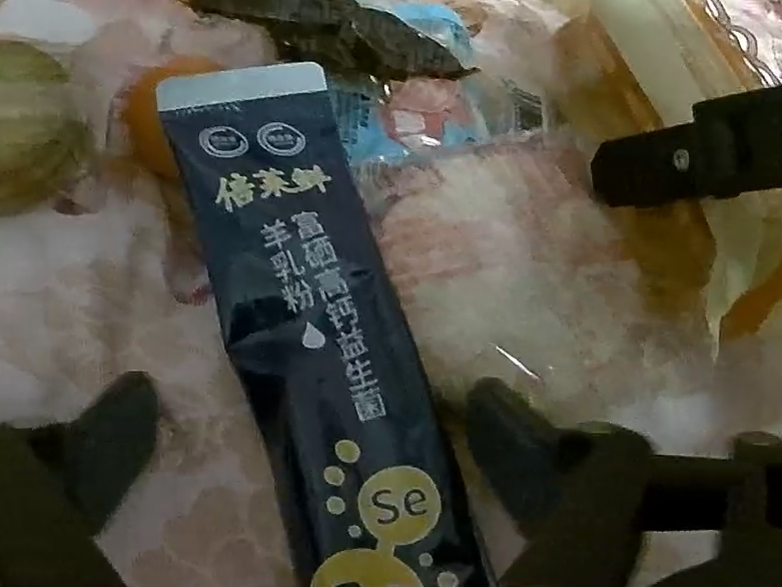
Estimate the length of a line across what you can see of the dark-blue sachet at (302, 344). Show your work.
Physical span ~ 3.8 cm
Endpoints: (232, 367), (403, 313)
Span in pixels = sqrt((403 - 232)**2 + (367 - 313)**2) = 179 px
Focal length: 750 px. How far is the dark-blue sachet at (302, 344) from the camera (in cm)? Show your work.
Distance from the camera = focal length * physical span / span in pixels = 750 * 3.8 / 179 = 15.9 cm
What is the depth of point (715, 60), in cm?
20.1
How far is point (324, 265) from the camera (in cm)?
16.4
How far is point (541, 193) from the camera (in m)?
0.186
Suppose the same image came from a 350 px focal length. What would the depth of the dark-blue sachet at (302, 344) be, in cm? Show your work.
Distance from the camera = focal length * physical span / span in pixels = 350 * 3.8 / 179 = 7.4 cm
